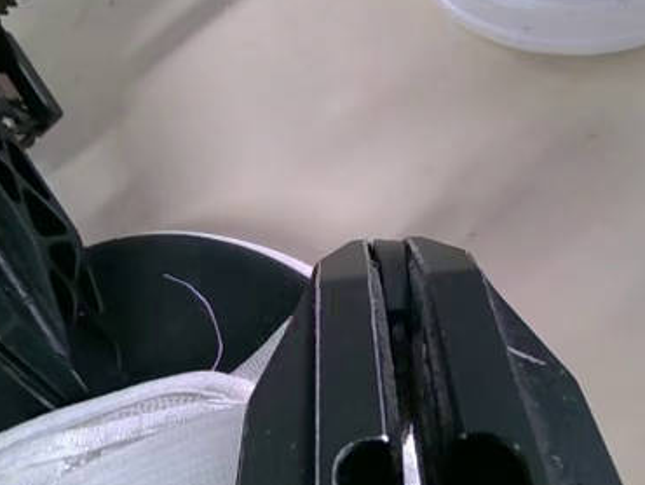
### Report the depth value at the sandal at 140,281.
Close to 15 cm.

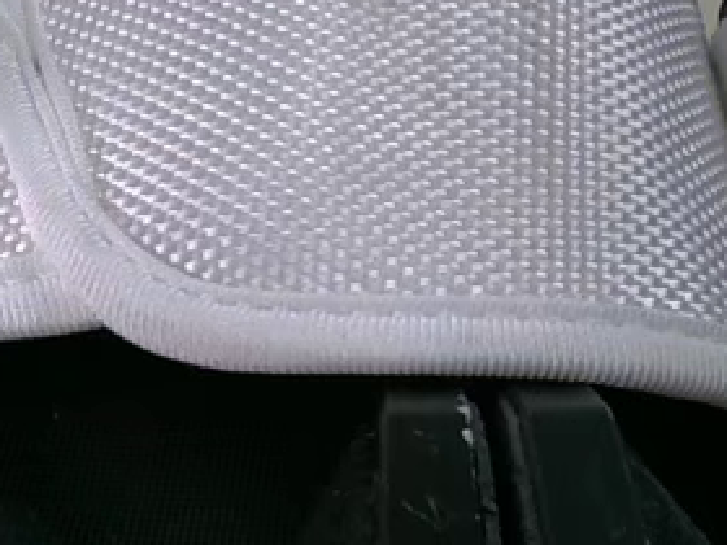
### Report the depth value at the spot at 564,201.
Close to 9 cm.

